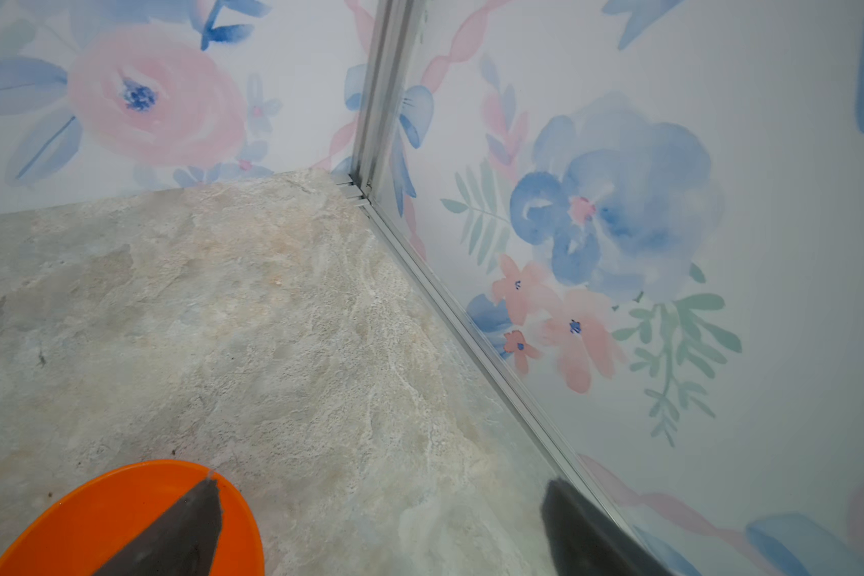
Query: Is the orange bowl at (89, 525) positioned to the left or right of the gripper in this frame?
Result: Going by the photo, left.
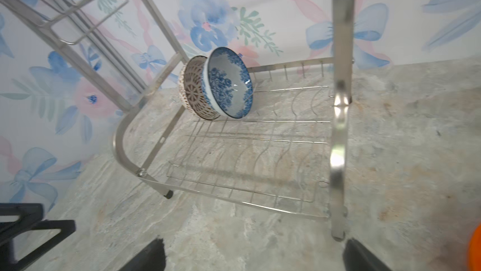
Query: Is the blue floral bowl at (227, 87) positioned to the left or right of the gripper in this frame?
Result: Going by the photo, left.
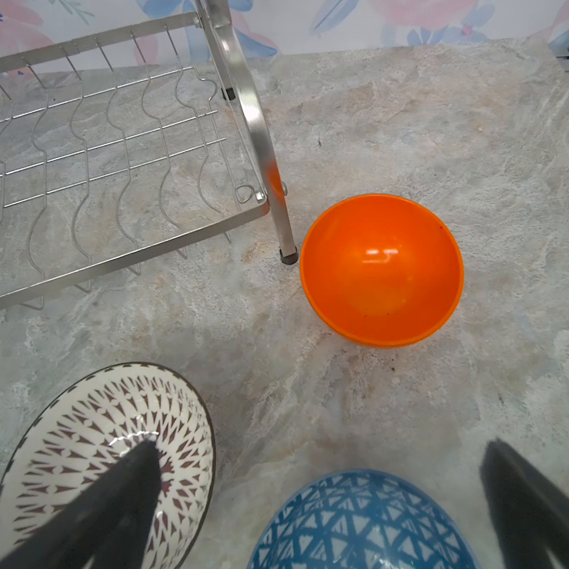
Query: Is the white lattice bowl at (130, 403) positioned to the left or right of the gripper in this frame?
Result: Going by the photo, left.
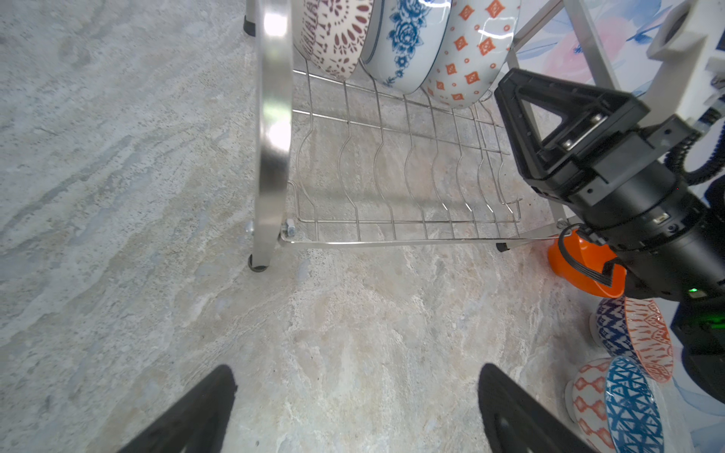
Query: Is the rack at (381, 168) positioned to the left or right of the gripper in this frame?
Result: Going by the photo, right.
